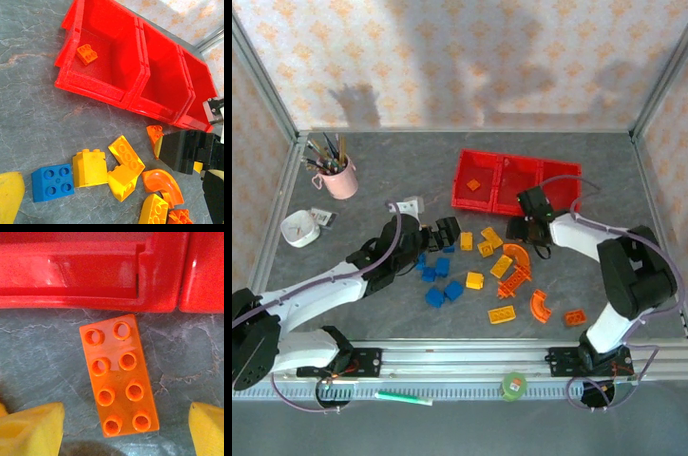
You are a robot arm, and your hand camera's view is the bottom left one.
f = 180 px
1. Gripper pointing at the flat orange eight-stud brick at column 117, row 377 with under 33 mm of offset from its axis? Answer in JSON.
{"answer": true}
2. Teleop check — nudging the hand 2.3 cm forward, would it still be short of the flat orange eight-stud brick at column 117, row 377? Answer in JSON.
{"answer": false}
